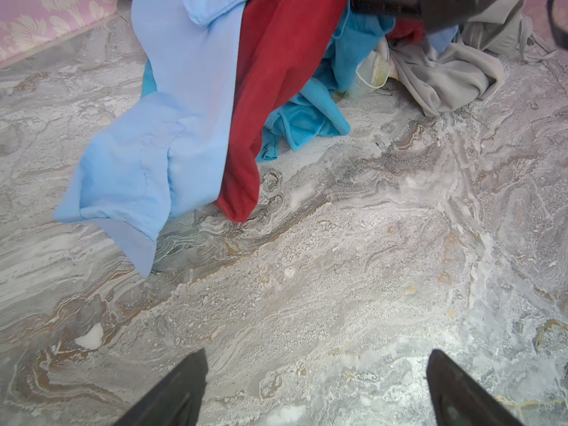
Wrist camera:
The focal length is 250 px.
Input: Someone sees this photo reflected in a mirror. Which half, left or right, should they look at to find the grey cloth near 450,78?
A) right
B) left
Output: B
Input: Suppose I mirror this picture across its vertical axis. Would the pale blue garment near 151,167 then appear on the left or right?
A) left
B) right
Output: B
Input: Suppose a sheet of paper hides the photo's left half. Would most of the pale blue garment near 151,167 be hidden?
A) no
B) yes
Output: B
